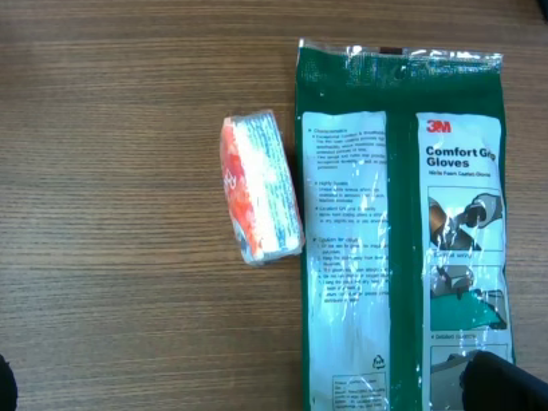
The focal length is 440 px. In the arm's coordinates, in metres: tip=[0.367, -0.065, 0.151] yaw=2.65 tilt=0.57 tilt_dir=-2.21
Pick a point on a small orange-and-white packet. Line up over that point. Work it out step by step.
Small orange-and-white packet: at (259, 188)
Where the gripper would land: (213, 312)
Gap right in the picture: about 0.019 m
Gap up in the picture: about 0.065 m
Picture right, in the arm's axes = (cos(yaw), sin(yaw)) = (cos(2.65), sin(2.65)) = (-0.882, 0.472)
Picture up, in the arm's axes = (-sin(yaw), cos(yaw)) = (-0.472, -0.882)
Move = gap right * picture right + gap up * picture up = 0.019 * (-0.882, 0.472) + 0.065 * (-0.472, -0.882) = (-0.047, -0.048) m
New position = tip + move = (0.367, -0.065) + (-0.047, -0.048) = (0.320, -0.113) m
Distance to move = sqrt((-0.047)^2 + (-0.048)^2) = 0.067 m
Lined up already (within 0.02 m)? 0.067 >= 0.02, so no
